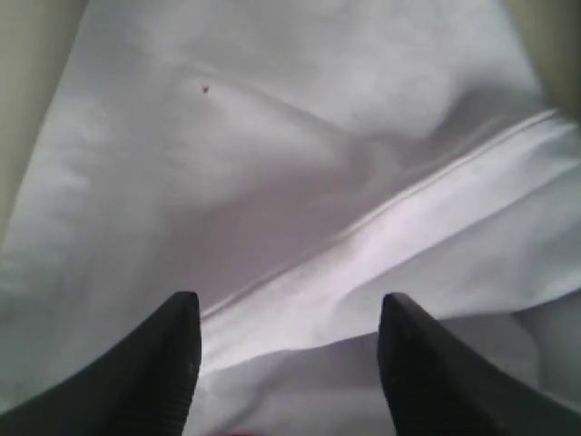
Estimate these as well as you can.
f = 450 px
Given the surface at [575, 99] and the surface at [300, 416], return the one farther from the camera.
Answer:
the surface at [575, 99]
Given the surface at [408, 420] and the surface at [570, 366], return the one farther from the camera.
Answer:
the surface at [570, 366]
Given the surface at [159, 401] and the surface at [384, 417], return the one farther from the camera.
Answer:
the surface at [384, 417]
